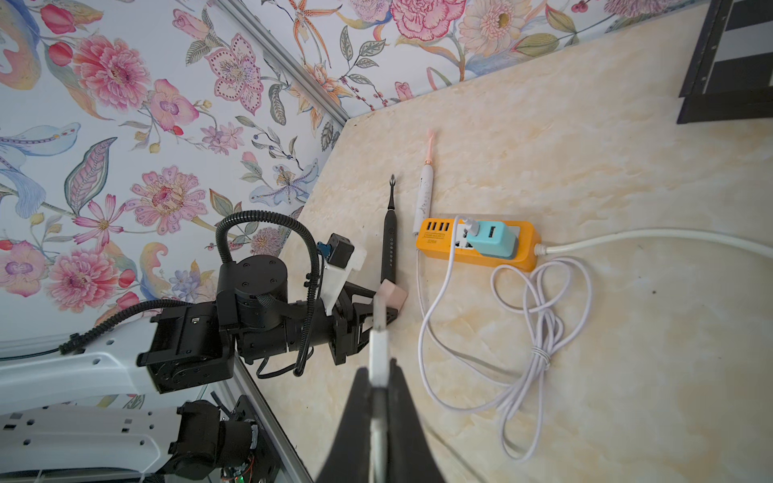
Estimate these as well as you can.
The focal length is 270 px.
Would a ruler show the teal adapter as wider than 0.023 m? Answer yes or no. -> Yes.
I'd like to know the distance between the teal adapter @ [495, 242] and the white toothbrush @ [425, 183]. (in m) Leave out the unit. -> 0.209
camera to the orange power strip distance pls
(in m) Leave out the unit. -> 0.392
